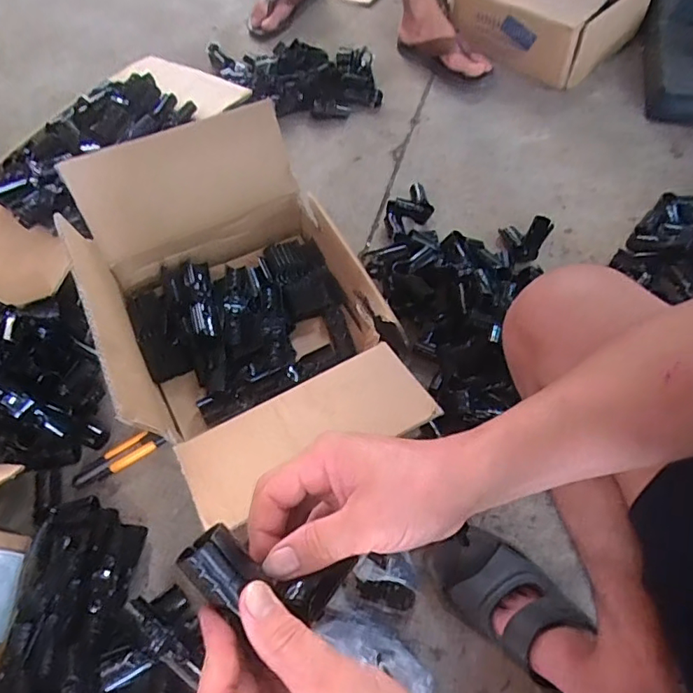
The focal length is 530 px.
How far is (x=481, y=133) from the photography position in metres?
1.14

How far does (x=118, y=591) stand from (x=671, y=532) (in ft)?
2.02

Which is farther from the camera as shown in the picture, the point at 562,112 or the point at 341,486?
the point at 562,112

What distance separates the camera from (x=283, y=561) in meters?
0.30

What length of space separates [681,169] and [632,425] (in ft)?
3.11

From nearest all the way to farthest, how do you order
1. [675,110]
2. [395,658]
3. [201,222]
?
[395,658] < [201,222] < [675,110]

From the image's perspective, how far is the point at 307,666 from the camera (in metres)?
0.26

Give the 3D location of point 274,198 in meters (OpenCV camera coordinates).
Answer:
(-0.117, -0.239, 0.862)

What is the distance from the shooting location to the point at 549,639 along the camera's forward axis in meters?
0.58

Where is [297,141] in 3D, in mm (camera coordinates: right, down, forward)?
(-107, -449, 1171)

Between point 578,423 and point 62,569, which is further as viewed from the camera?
point 62,569

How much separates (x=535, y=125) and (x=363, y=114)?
37.9cm

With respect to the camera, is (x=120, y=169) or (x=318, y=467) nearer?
(x=318, y=467)

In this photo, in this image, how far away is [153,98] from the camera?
1.01 meters

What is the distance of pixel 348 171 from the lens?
43.21 inches

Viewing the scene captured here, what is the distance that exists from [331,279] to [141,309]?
0.969ft

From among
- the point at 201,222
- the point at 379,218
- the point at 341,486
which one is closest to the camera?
the point at 341,486

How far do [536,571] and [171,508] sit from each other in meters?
0.49

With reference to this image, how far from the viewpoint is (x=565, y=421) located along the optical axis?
12.77 inches

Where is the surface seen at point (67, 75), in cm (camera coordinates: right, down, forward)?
(-74.1, -71.9, 141.8)

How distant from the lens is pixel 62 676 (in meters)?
0.60

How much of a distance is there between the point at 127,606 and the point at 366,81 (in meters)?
1.18

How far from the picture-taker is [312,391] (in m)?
0.67
